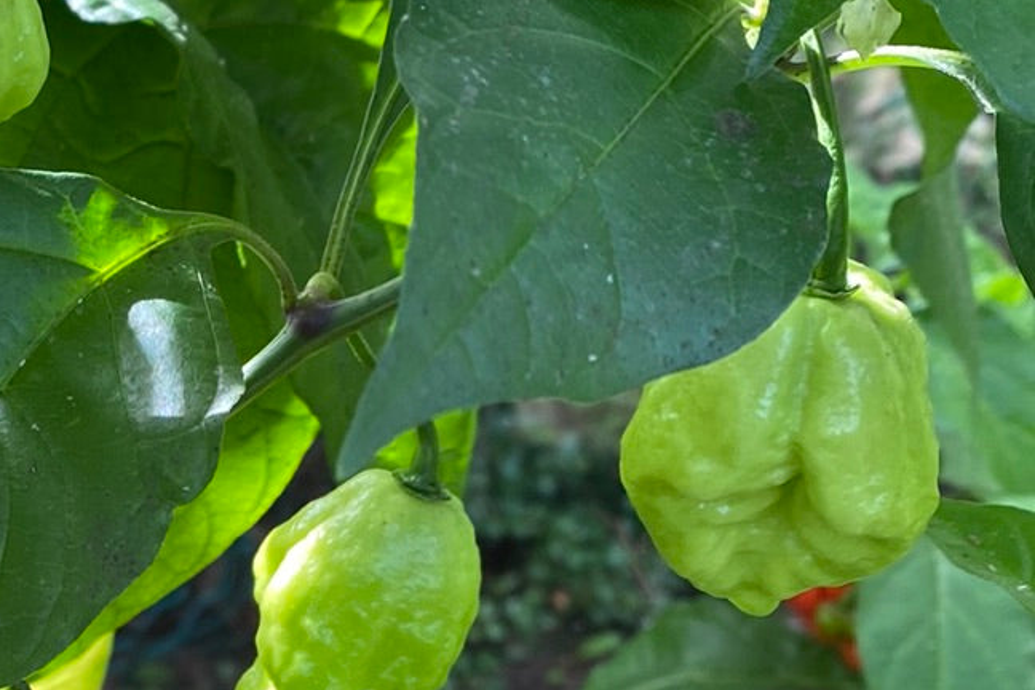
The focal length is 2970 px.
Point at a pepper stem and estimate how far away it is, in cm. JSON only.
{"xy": [837, 192], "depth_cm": 35.6}
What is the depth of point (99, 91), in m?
0.45
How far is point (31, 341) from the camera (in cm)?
35.2
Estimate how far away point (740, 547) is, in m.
0.38
